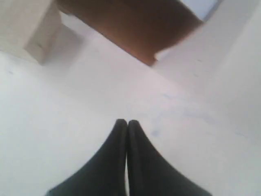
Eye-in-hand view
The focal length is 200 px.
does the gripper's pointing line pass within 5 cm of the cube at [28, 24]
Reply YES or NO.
NO
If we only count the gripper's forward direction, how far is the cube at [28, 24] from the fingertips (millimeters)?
104 mm
